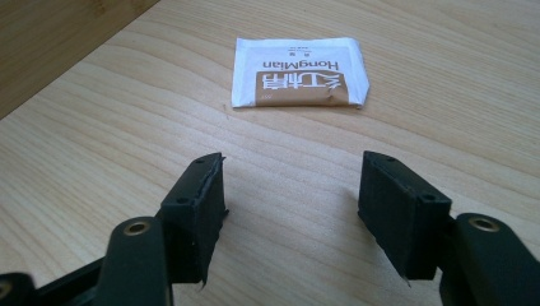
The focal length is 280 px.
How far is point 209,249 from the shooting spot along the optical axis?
74 mm

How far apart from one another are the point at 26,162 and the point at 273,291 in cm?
11.8

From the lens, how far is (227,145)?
124 millimetres

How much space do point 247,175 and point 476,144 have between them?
4.10 inches

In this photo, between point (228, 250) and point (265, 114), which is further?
point (265, 114)

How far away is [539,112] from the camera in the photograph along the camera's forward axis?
0.438 feet

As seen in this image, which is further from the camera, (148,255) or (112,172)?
(112,172)

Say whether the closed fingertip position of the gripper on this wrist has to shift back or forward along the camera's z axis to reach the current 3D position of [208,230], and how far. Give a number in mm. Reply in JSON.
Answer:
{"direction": "back", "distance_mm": 39}

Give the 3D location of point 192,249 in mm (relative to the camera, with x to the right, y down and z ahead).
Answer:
(-18, 23, 65)

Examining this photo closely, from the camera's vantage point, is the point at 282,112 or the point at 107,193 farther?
the point at 282,112

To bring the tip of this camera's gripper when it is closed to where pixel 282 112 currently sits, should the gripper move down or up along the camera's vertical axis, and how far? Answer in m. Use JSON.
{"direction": "up", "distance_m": 0.026}

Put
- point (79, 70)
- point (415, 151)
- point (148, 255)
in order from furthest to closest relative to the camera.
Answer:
1. point (79, 70)
2. point (415, 151)
3. point (148, 255)

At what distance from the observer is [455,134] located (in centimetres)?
12.7

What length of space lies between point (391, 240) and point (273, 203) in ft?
0.155

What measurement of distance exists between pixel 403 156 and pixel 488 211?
0.122 ft

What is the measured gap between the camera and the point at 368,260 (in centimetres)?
9.9

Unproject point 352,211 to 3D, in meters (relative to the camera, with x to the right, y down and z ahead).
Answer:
(0.032, 0.023, 0.108)

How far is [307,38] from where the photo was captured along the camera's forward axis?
162 mm

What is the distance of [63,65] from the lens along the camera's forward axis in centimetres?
14.5

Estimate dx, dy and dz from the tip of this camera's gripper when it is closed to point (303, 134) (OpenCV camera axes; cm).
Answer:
(0.7, -1.5, 1.4)

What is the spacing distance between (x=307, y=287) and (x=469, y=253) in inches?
2.13

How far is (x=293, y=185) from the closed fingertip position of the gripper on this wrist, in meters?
0.007

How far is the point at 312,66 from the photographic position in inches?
5.52

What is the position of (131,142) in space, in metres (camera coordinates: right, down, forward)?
(-0.062, -0.005, 0.125)

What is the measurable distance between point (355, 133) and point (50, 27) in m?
0.154

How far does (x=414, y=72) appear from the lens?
14.8 cm

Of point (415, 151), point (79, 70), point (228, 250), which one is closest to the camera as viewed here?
point (228, 250)
